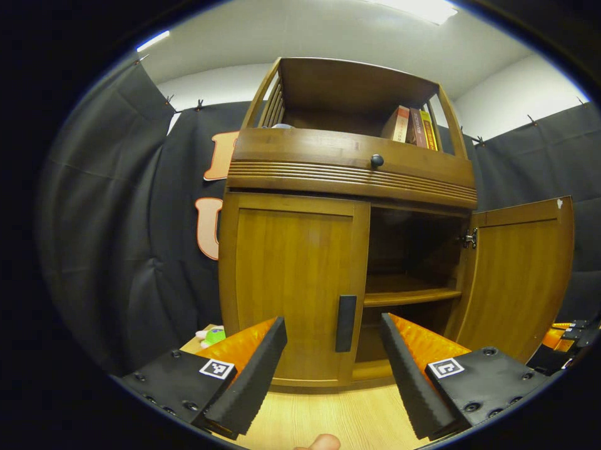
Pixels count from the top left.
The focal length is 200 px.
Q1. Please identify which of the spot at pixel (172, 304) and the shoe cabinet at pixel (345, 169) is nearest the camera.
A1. the shoe cabinet at pixel (345, 169)

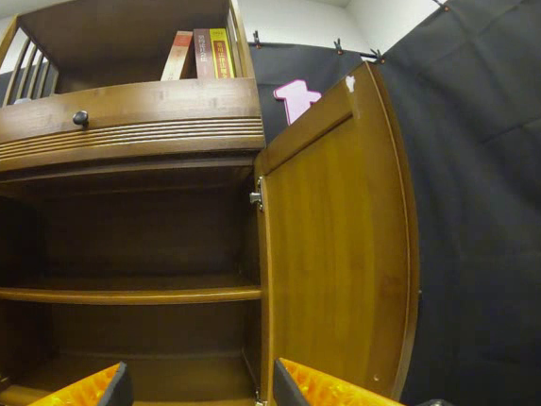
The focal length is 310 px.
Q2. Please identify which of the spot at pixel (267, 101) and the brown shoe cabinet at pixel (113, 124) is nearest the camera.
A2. the brown shoe cabinet at pixel (113, 124)

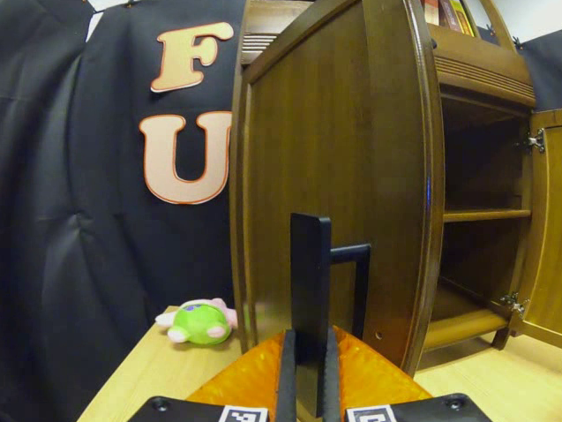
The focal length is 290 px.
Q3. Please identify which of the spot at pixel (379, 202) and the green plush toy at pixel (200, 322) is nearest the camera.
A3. the spot at pixel (379, 202)

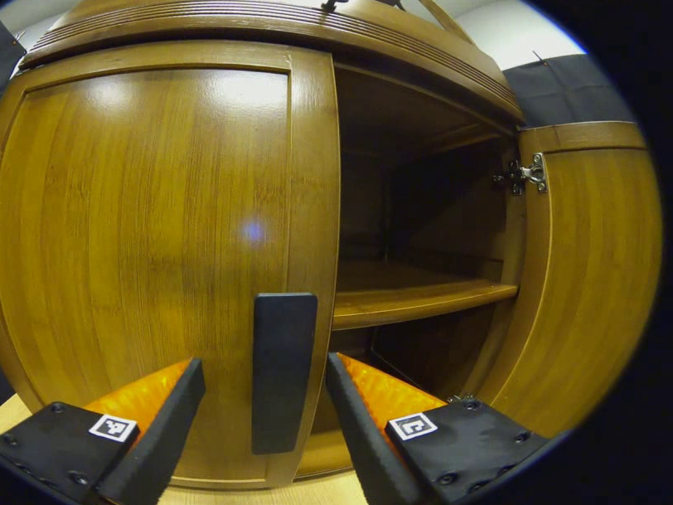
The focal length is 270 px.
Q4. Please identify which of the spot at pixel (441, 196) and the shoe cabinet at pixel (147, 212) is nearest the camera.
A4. the shoe cabinet at pixel (147, 212)

